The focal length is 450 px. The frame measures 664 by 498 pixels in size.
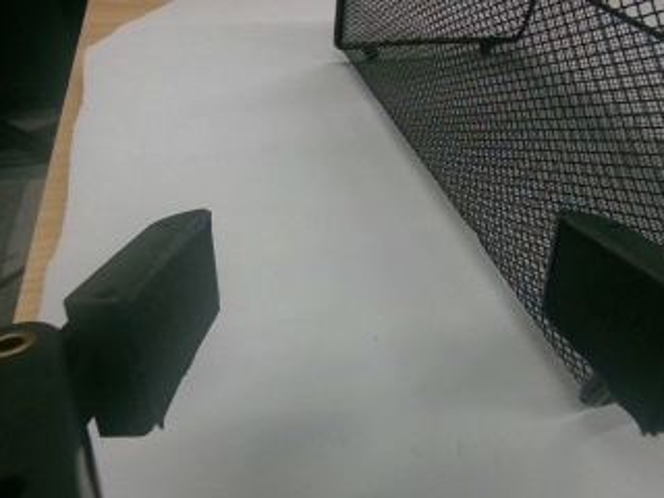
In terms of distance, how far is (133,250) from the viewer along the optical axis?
0.285 ft

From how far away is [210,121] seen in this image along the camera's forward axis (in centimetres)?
29.1

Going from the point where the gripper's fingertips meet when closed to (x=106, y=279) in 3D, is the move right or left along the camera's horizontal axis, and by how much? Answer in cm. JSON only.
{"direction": "left", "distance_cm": 4.8}

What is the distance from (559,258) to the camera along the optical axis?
98 millimetres

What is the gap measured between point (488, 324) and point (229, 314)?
4.36 inches

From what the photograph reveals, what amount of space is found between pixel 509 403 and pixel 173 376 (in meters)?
0.130

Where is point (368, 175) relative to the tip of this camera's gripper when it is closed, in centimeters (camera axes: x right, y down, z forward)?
(1.1, -3.8, 15.3)

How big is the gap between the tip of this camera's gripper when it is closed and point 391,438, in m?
0.087

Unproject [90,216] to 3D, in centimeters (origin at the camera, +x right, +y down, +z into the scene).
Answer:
(-11.8, -1.6, 22.5)

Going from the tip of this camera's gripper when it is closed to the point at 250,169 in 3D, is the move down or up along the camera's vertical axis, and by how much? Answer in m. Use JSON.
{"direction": "up", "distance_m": 0.041}

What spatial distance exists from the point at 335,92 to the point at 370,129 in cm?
5.4

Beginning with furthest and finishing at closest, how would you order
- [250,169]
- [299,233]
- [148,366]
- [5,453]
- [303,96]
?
[303,96] > [250,169] > [299,233] > [148,366] > [5,453]

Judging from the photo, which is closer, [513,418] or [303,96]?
[513,418]

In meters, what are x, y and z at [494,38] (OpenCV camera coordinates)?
(0.138, -0.178, 0.373)

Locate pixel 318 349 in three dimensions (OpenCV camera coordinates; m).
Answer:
(-0.005, 0.040, 0.180)

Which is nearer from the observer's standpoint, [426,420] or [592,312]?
[592,312]

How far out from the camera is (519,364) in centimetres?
17.9

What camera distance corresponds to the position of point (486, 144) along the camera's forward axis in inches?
11.34

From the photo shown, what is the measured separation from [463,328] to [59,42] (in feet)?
4.948

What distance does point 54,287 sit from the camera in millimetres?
196

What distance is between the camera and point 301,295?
198mm

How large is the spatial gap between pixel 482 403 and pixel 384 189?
12.8 cm

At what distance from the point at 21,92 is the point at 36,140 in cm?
20.7

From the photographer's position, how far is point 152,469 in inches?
5.77

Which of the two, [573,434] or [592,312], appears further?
[573,434]

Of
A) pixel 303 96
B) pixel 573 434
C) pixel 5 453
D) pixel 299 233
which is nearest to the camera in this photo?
pixel 5 453

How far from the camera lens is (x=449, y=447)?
0.155m
